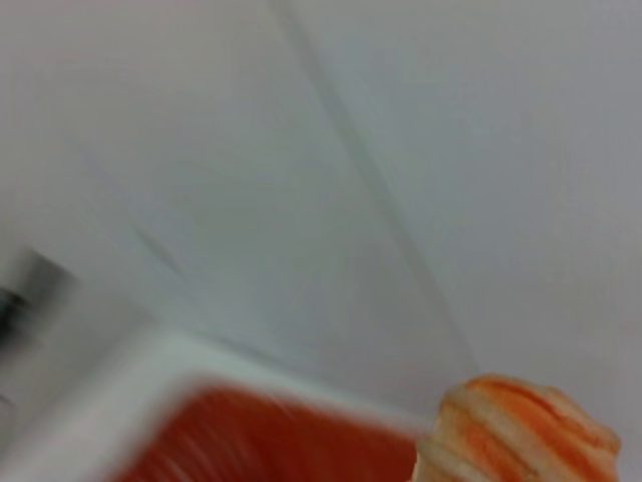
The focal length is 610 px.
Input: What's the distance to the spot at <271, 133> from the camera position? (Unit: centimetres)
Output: approximately 41.7 centimetres
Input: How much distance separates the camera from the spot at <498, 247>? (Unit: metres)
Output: approximately 0.352 metres
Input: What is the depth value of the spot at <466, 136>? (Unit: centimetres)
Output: approximately 31.1 centimetres
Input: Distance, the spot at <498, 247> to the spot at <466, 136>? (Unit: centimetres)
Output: approximately 7.5 centimetres
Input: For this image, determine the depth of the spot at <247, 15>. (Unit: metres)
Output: approximately 0.358 metres
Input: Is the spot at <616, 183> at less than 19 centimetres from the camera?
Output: no
